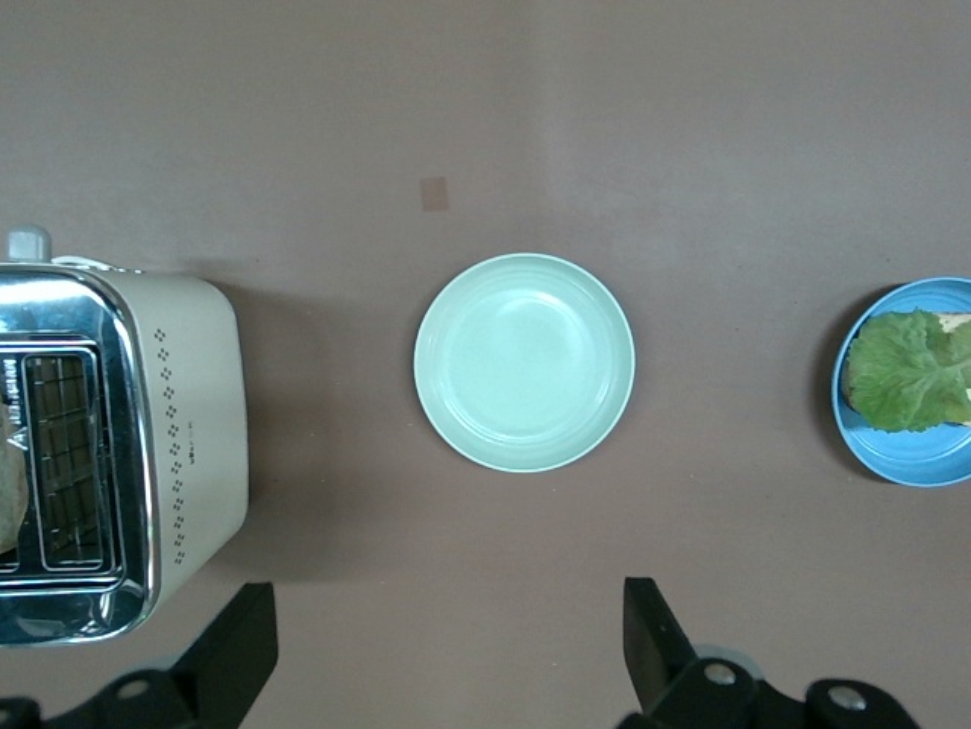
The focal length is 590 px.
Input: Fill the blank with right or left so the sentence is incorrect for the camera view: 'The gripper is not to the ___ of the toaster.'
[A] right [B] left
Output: A
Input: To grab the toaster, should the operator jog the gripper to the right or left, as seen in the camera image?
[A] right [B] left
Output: B
